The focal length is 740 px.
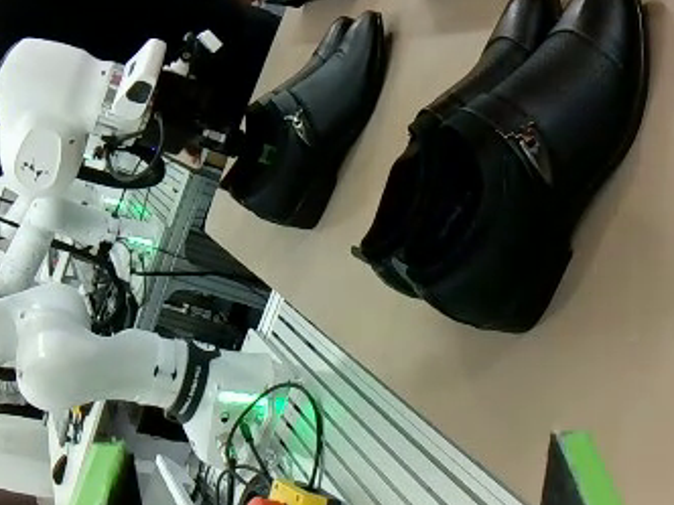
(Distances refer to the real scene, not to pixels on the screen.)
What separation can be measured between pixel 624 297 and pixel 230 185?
563 millimetres

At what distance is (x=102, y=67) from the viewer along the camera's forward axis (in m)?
0.764

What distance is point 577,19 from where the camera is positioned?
482mm

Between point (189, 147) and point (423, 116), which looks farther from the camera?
point (189, 147)

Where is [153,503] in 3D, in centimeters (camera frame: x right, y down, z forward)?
(-35.0, 48.2, 131.8)

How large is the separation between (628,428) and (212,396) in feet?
2.565

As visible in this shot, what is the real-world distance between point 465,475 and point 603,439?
12.70 inches

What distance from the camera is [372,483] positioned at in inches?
33.02

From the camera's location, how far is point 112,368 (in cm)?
102.3

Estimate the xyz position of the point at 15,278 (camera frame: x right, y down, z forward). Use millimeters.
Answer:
(-995, 81, 2123)

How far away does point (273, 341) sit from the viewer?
1211mm

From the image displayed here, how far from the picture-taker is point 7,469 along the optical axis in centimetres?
363.0

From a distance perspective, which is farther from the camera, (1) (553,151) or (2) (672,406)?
(1) (553,151)

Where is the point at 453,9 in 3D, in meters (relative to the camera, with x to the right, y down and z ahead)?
(0.123, -0.254, 0.730)

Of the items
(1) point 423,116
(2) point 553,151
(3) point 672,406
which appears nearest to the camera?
(3) point 672,406

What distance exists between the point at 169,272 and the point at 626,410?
6.262 ft

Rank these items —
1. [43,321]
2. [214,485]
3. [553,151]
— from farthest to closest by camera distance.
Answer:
[214,485] → [43,321] → [553,151]

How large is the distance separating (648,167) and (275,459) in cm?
76.9

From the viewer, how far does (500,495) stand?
0.661 m

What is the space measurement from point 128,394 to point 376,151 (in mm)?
550

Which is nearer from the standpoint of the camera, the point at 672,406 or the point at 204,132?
the point at 672,406

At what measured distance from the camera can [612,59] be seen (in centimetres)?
46.1

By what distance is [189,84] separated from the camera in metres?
0.821
